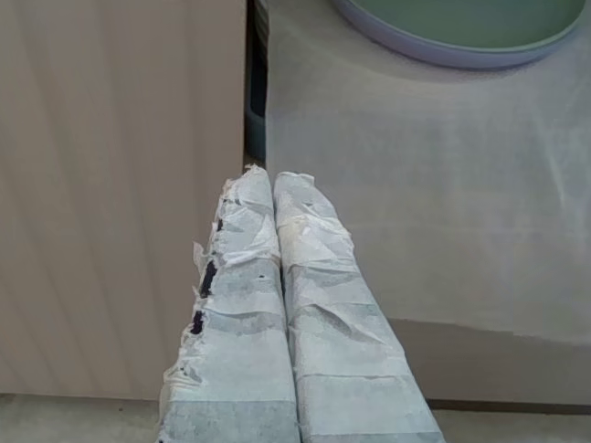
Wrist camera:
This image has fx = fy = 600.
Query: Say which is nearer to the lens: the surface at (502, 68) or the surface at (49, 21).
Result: The surface at (49, 21).
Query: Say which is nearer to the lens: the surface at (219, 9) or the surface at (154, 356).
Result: The surface at (219, 9).
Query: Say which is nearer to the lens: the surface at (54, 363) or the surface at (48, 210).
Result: The surface at (48, 210).
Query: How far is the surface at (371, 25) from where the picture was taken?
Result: 0.422m.
